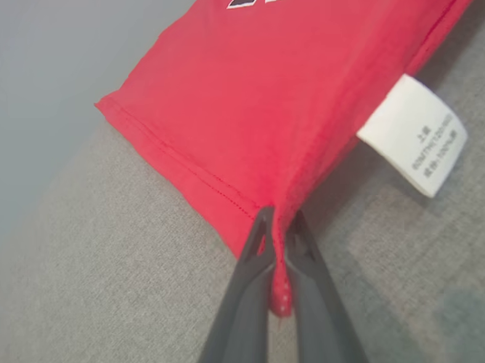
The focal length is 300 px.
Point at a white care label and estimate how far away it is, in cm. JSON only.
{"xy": [413, 130], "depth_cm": 9.3}
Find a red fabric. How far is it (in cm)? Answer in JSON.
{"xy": [262, 79], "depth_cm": 16.4}
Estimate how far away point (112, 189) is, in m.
0.213
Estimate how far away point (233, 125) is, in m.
0.159
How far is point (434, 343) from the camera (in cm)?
9.7
